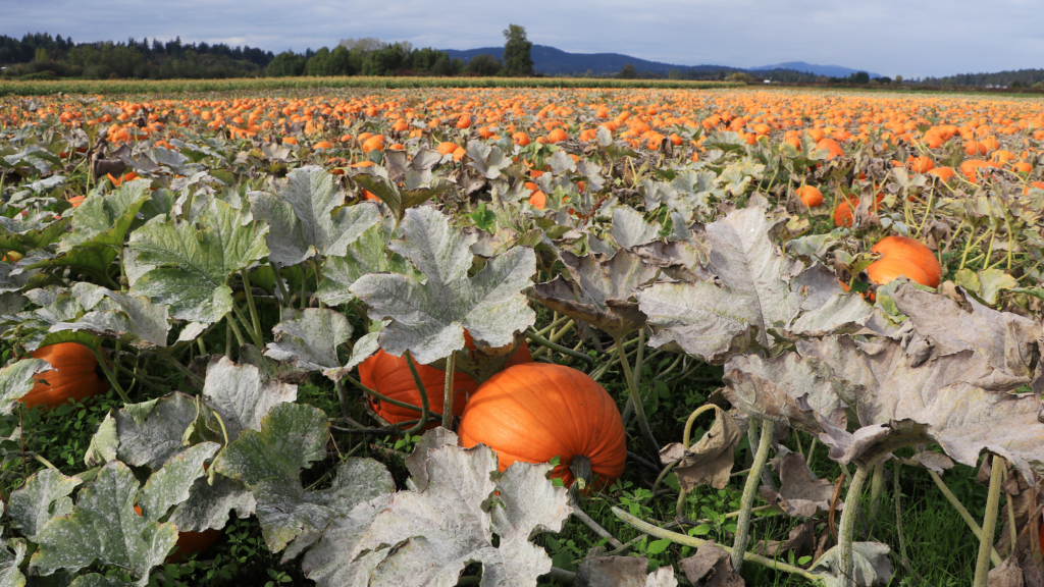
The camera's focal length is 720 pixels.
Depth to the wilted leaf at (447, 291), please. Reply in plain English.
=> Judging by eye, the wilted leaf at (447, 291) is 111.9 cm from the camera.
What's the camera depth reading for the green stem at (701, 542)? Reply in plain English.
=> From where the picture was taken, the green stem at (701, 542) is about 101.1 cm away.
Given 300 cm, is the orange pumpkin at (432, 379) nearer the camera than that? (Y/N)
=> Y
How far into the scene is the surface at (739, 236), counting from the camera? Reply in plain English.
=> Judging by eye, the surface at (739, 236) is 106.8 cm from the camera.
